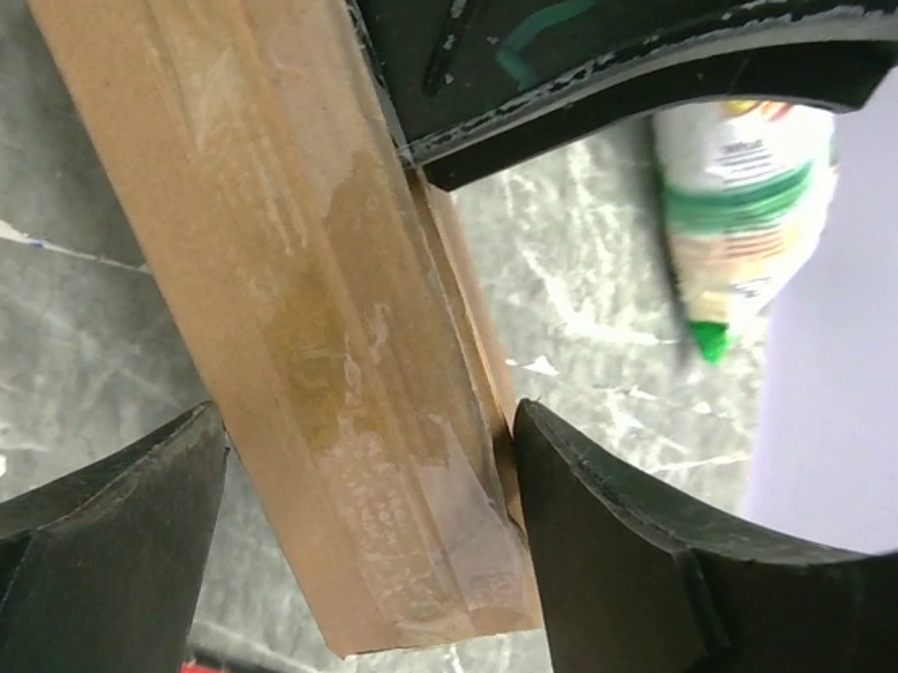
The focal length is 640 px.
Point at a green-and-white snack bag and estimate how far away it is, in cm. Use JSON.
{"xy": [748, 166], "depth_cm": 38.8}
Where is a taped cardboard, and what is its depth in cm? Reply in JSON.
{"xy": [312, 274], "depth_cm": 13.1}
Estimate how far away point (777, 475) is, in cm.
55.7
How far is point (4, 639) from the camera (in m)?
0.065
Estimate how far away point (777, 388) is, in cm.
57.0
